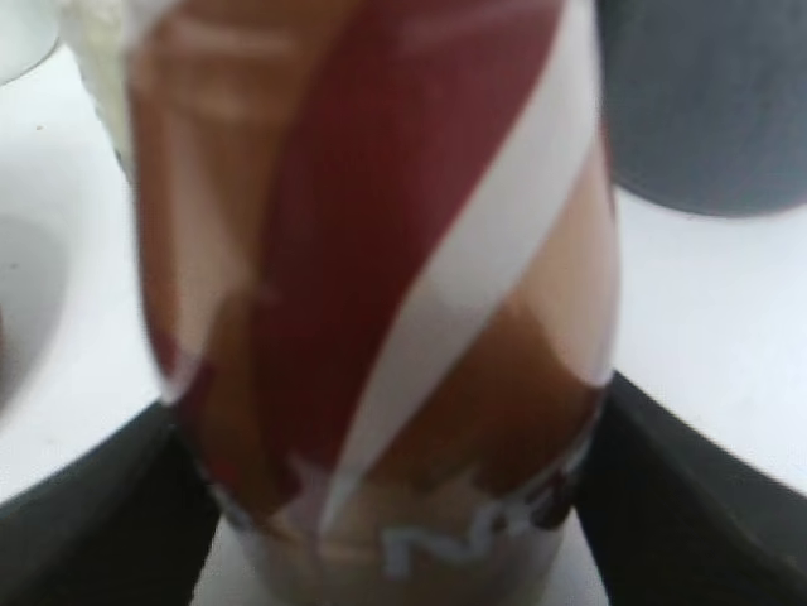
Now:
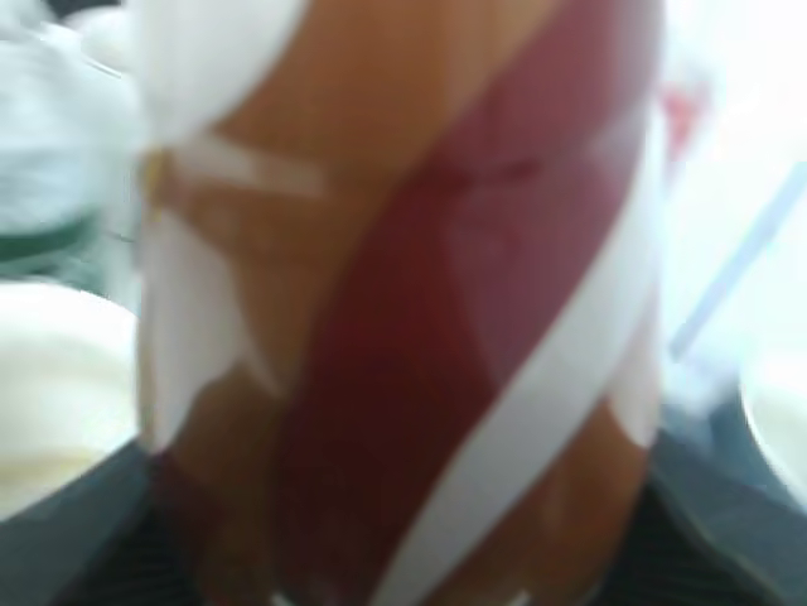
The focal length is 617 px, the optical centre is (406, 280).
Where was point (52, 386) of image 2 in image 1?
out of view
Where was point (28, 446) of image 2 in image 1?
out of view
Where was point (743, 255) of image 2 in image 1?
out of view
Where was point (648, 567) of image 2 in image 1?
on the gripper
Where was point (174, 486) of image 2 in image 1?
on the gripper
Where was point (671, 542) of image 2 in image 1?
on the gripper
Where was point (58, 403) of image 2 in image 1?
out of view
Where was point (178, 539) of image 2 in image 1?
on the gripper
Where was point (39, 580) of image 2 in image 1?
on the gripper
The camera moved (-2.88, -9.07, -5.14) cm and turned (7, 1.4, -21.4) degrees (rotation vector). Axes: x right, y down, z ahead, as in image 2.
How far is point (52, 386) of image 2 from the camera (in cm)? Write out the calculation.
Match in image 1: out of view, so can't triangulate
Estimated depth ≈ 19.5 cm
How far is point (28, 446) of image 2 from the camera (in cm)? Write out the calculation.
Match in image 1: out of view, so can't triangulate
Estimated depth ≈ 19.3 cm
